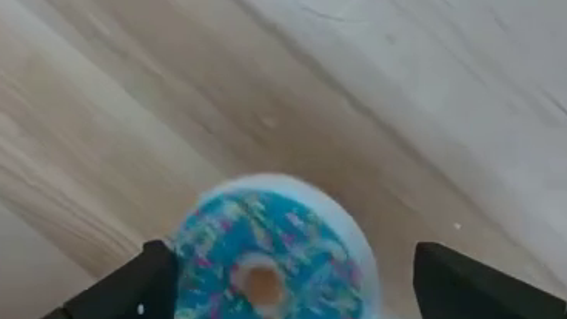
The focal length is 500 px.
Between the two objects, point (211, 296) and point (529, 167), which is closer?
point (211, 296)

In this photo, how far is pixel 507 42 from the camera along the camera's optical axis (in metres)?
0.120

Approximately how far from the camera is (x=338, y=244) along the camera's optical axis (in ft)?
0.326

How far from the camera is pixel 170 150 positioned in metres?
0.122

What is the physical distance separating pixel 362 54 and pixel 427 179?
3.4cm

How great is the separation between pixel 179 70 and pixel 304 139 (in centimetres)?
3.4

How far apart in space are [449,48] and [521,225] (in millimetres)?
47

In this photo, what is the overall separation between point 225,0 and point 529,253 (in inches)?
3.79

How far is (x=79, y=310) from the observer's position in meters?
0.072

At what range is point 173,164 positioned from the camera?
0.402 ft

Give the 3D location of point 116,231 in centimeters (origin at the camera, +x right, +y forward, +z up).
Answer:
(-4.3, 12.5, -1.8)

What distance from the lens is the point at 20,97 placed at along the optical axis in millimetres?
119

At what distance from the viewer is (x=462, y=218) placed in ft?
0.412

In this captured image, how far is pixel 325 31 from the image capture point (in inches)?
4.68

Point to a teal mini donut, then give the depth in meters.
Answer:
(270, 284), 0.100 meters

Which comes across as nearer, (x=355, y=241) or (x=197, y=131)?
(x=355, y=241)

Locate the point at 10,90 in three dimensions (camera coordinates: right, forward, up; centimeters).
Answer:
(-6.7, 11.9, 1.7)

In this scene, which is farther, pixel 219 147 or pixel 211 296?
pixel 219 147
